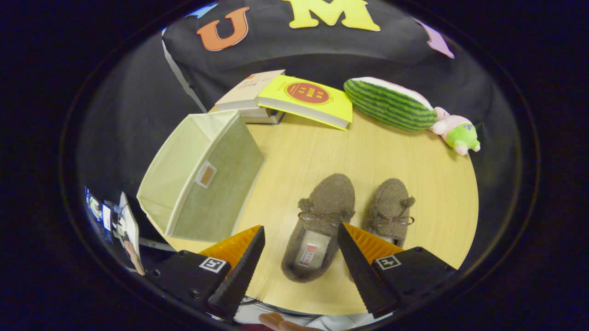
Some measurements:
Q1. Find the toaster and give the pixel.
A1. Can't see any toaster

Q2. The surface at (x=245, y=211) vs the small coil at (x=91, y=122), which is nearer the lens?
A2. Not in frame

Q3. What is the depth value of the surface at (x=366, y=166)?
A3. About 0.273 metres

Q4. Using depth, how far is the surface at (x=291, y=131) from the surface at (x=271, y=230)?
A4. About 0.259 metres

